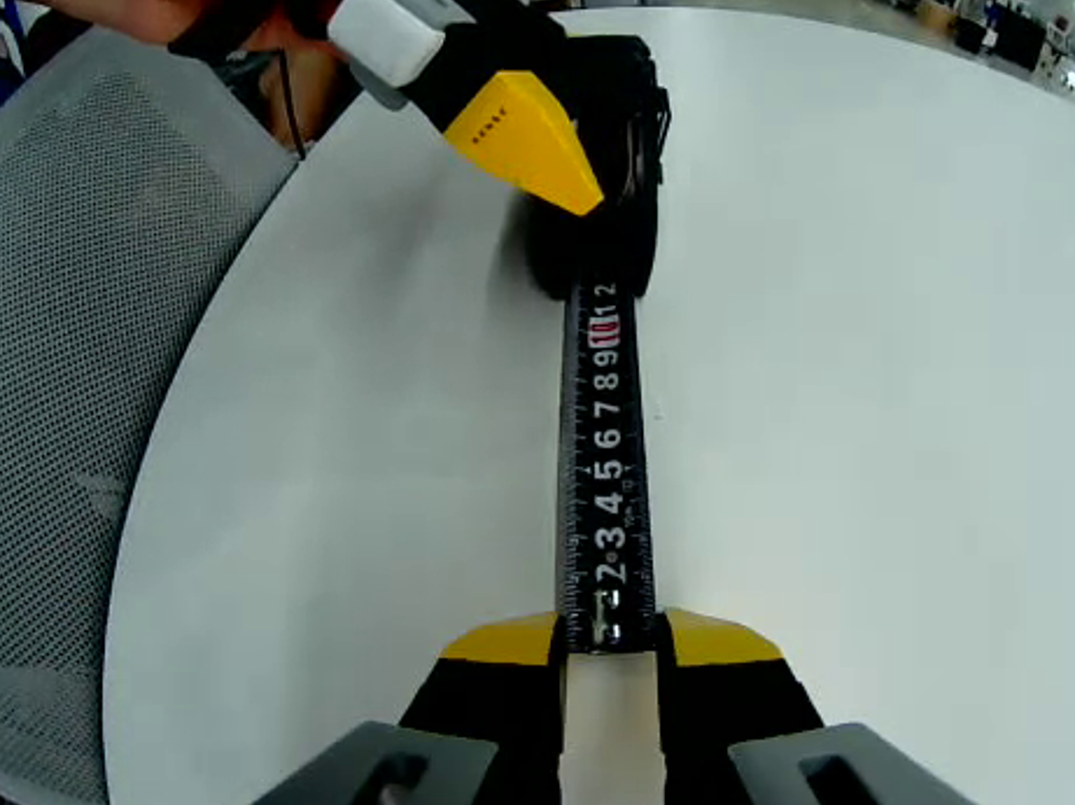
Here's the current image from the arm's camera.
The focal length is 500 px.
**For a 10 millimetres opening, is the tape measure @ (607, 579) narrow enough? Return a boolean.**
False

**Quick one: depth of the tape measure @ (607, 579), in millimeters? Leave out the unit.**
114

